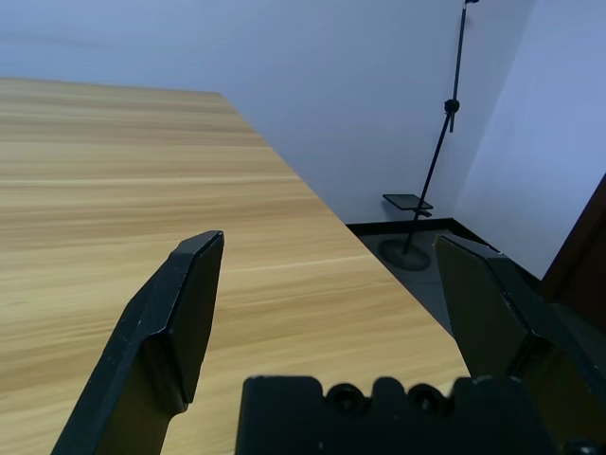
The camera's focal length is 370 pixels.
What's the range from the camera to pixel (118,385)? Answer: 0.07 m
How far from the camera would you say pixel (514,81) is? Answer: 1.72 m
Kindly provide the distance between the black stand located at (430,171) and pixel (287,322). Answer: 1.69 m
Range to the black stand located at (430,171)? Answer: 1.82 m
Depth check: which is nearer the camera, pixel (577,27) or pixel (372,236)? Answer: pixel (577,27)
